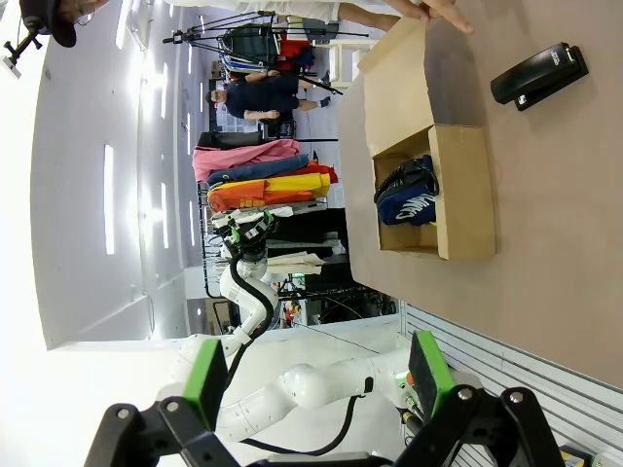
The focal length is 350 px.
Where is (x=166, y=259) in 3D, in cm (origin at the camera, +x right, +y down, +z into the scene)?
(-225.5, 29.6, 519.9)

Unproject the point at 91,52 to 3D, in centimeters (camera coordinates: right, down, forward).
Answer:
(-207.8, -177.3, 253.2)

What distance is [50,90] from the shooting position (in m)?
1.919

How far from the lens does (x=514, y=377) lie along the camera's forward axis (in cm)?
57.1

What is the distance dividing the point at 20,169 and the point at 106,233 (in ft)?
4.531

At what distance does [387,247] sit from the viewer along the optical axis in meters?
0.662

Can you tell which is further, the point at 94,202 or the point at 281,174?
the point at 94,202

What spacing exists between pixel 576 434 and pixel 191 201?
21.463ft

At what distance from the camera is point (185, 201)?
622.4 cm

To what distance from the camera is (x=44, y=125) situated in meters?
1.895

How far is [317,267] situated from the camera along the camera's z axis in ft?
7.003

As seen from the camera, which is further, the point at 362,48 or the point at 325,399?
the point at 362,48

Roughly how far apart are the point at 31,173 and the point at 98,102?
141.3 cm

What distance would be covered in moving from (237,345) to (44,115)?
225.8 cm

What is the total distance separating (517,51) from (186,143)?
6.496 m

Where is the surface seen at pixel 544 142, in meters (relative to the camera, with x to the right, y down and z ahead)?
(0.269, -0.113, 0.336)

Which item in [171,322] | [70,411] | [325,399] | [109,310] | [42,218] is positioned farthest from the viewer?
[171,322]

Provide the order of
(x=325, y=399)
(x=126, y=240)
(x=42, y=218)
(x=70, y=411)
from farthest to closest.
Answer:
(x=126, y=240) → (x=42, y=218) → (x=70, y=411) → (x=325, y=399)

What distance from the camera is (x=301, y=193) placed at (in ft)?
6.900

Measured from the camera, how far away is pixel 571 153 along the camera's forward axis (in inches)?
11.68

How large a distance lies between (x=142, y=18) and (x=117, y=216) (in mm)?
2971

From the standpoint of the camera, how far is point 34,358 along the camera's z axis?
1.694 meters

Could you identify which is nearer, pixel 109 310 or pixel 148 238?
pixel 109 310
